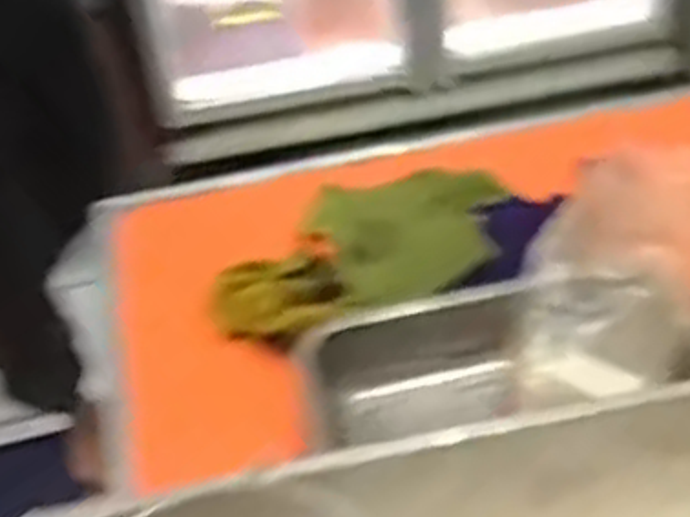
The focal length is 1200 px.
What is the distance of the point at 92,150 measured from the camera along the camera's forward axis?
1672 mm

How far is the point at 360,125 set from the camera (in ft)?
8.669

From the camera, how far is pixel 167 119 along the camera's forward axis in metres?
2.560

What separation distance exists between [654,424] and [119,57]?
1.726 m

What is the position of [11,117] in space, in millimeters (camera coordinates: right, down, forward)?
(-430, -184, 1603)

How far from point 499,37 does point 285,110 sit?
1.614ft

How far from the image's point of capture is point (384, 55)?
8.421ft

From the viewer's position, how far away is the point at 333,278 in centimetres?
106.4

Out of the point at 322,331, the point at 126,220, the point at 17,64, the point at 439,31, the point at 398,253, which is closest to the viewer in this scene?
the point at 322,331

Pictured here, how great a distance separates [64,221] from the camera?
1670 mm

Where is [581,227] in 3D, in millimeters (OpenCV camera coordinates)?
(206, -27, 1036)

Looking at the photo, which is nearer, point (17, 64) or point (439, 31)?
point (17, 64)

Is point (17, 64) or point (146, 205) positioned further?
point (17, 64)

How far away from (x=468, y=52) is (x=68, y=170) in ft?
3.782

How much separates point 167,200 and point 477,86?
146.3 cm

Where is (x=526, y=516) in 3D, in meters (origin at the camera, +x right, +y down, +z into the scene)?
(0.123, 0.174, 0.820)

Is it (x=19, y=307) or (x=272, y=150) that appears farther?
(x=272, y=150)

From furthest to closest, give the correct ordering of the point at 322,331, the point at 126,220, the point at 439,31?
the point at 439,31 → the point at 126,220 → the point at 322,331

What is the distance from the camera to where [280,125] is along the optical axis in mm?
2652

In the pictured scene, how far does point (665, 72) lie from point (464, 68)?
17.11 inches

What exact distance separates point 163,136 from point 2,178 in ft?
3.202

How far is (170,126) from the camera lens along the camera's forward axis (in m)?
2.563

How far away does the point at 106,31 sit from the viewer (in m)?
2.268
